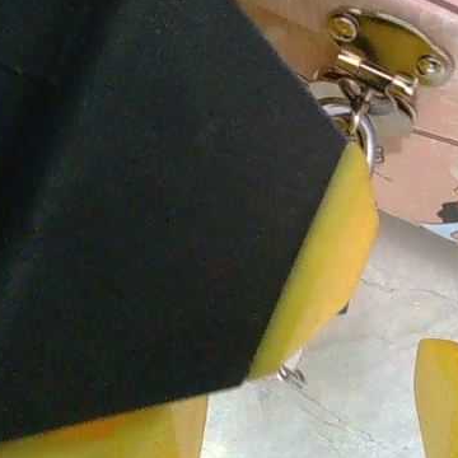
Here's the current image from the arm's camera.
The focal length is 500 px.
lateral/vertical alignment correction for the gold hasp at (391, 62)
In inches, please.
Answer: 0.6 inches to the right, 2.0 inches up
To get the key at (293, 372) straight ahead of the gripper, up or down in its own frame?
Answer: Down
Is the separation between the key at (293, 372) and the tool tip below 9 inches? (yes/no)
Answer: Yes
